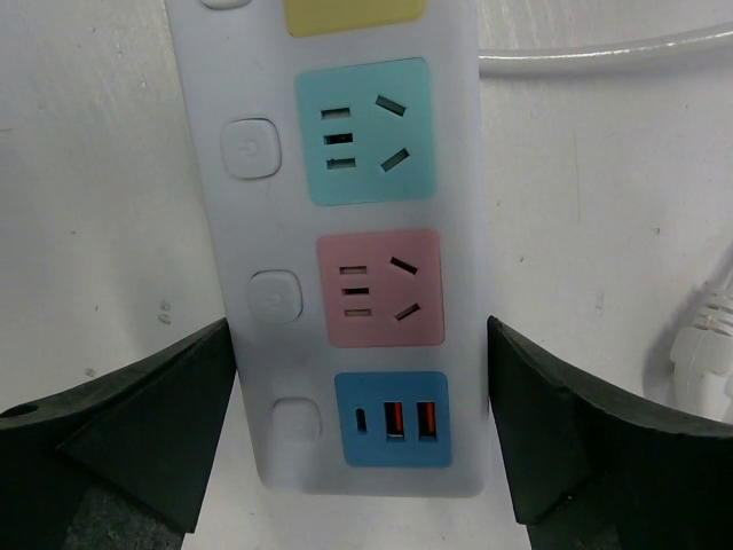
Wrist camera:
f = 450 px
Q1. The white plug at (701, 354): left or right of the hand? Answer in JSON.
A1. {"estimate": "right"}

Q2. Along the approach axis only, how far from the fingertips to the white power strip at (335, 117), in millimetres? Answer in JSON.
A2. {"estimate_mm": 21}

